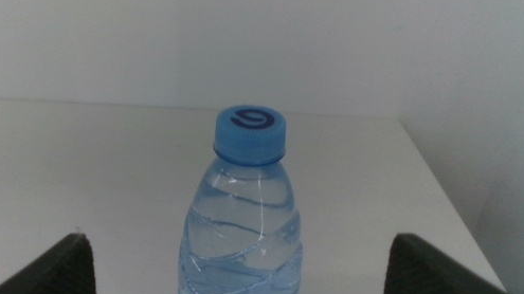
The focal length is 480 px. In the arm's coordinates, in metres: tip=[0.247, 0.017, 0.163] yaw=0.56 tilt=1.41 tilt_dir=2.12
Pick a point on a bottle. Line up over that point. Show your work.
Bottle: at (241, 238)
Going straight down, the gripper lands: below the image
Offset right in the image ≈ 0.009 m
Offset up in the image ≈ 0.080 m
Image right, in the arm's axes = (cos(yaw), sin(yaw)) = (cos(0.56), sin(0.56)) = (0.847, 0.531)
Image up, in the arm's axes = (-sin(yaw), cos(yaw)) = (-0.531, 0.847)
Move = offset right * image right + offset up * image up = 0.009 * (0.847, 0.531) + 0.080 * (-0.531, 0.847) = (-0.035, 0.073) m
New position = tip + move = (0.247, 0.017) + (-0.035, 0.073) = (0.212, 0.090) m
Length of the move = sqrt((-0.035)^2 + 0.073^2) = 0.081 m
Lined up before moving (within 0.02 m)? 0.081 >= 0.02, so no
